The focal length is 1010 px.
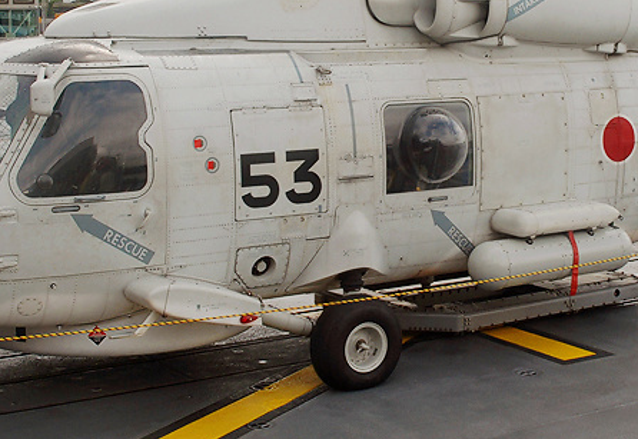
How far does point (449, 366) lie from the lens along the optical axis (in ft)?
32.4

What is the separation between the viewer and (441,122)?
9.52 metres

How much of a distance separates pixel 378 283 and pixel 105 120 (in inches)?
124

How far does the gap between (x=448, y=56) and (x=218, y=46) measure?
7.53ft

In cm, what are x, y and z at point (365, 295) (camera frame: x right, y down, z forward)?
(43, 69, 934)

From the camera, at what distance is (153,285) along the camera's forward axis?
8430 millimetres

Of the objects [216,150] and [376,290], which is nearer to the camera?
[216,150]

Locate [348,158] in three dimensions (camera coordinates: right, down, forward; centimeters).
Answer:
(27, -56, 912)

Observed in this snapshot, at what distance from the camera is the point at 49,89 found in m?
8.04

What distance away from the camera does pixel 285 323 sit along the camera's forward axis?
939 centimetres

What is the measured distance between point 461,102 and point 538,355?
105 inches

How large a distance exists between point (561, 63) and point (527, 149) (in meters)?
1.10

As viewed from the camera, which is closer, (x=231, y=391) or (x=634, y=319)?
(x=231, y=391)

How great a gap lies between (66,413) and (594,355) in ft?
16.6

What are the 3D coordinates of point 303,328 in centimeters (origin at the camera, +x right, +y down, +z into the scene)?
(-13, 100, 952)

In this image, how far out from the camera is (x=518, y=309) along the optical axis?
34.6 ft

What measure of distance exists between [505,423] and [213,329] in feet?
8.38

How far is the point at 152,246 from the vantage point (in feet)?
27.7

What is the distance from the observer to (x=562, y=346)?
34.2 feet

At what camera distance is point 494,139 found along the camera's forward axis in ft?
32.2
